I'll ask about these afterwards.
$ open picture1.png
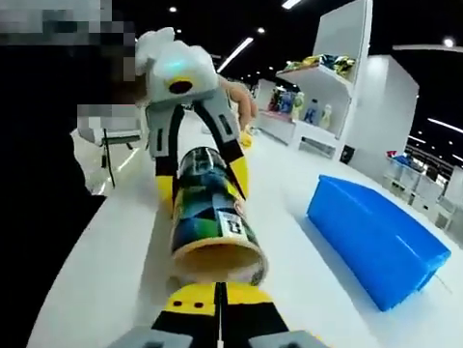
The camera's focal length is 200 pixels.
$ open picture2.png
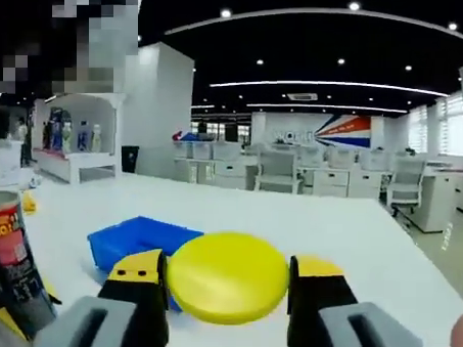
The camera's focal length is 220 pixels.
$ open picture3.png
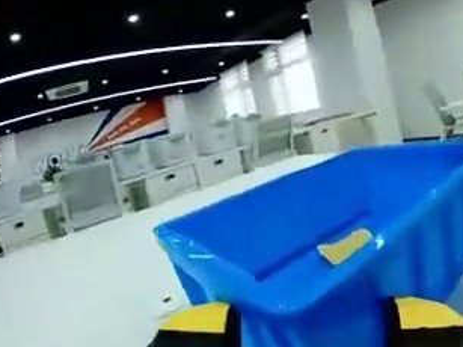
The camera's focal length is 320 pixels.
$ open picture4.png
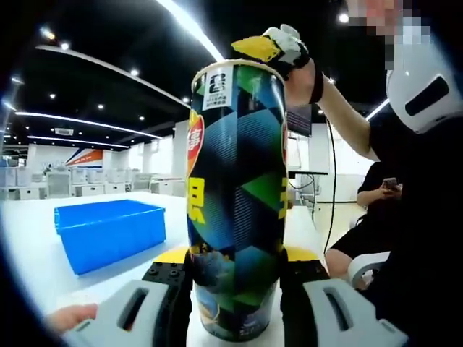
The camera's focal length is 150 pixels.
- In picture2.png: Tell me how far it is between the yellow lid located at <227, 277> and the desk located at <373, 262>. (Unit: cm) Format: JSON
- {"answer_cm": 49.3}
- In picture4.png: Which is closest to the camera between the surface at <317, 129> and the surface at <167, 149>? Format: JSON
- {"answer": "surface at <317, 129>"}
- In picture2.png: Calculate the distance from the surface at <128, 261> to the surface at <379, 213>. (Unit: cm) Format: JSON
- {"answer_cm": 93.0}
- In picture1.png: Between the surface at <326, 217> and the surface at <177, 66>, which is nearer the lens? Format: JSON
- {"answer": "surface at <177, 66>"}
